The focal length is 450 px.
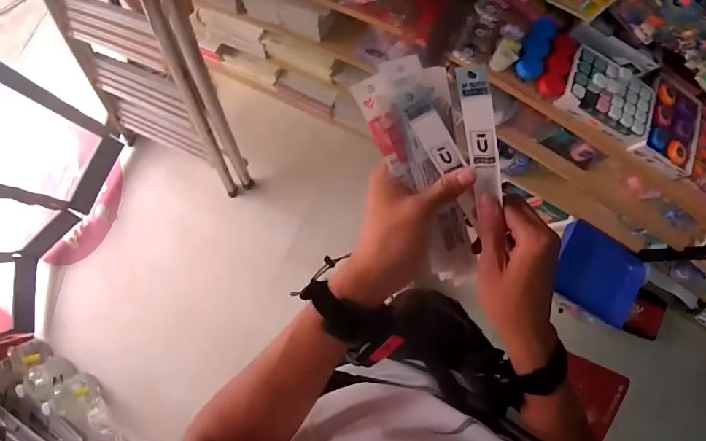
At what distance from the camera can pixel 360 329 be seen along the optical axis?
393mm

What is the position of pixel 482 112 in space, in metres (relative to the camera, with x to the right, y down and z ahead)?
(0.103, -0.089, 0.348)

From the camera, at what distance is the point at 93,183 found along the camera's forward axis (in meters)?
1.407

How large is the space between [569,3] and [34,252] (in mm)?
1738

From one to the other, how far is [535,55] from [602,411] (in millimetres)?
1517

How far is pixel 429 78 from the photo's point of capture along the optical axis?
36.7cm

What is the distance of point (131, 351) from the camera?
1425 millimetres

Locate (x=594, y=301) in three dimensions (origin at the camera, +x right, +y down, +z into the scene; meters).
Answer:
(0.806, 0.265, 1.334)

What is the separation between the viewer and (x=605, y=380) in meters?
1.635

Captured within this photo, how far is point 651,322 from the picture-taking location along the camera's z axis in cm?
153.4

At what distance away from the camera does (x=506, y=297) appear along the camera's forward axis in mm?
354

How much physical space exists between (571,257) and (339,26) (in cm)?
96.9

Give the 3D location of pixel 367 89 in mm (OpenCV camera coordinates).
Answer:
(10, -110, 367)

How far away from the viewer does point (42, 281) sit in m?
1.413

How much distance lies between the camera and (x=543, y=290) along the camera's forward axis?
35.6 cm
